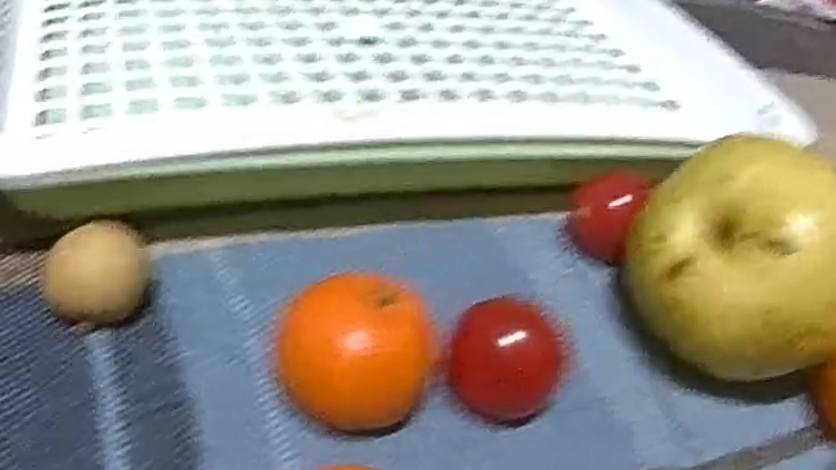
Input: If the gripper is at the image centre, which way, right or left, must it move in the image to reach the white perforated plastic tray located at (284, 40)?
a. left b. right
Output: a
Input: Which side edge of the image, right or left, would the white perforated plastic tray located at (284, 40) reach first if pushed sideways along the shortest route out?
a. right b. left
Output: b
